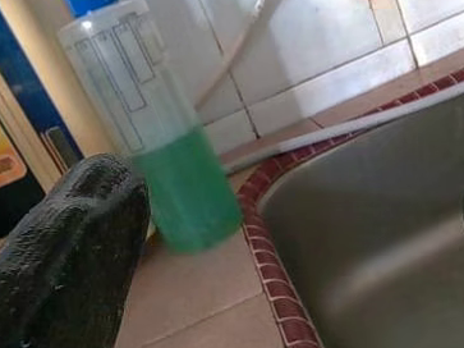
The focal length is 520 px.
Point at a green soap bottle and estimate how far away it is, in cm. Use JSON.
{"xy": [114, 46], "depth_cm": 31.9}
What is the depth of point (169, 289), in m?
0.342
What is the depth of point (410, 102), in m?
0.489
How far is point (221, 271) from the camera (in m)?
0.337
